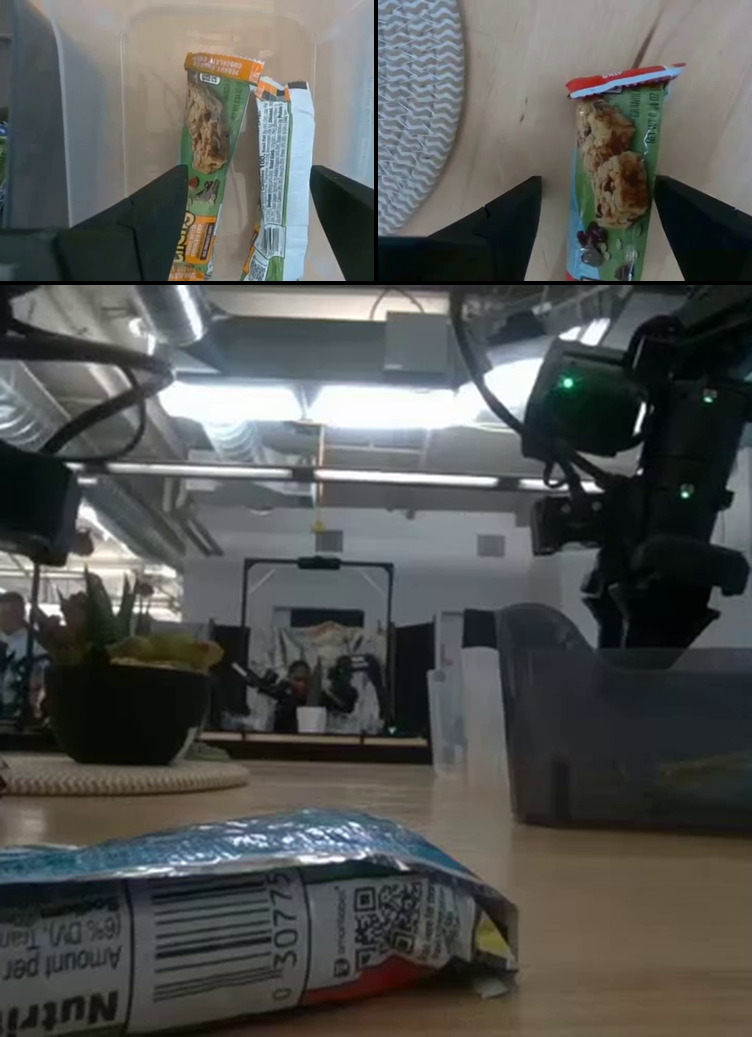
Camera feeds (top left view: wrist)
EE vertical move in image to aim at the translucent bin at pixel (93, 94)	Up
the translucent bin at pixel (93, 94) left-right relation to gripper	Left
TCP approach distance the translucent bin at pixel (93, 94)	5.1 centimeters
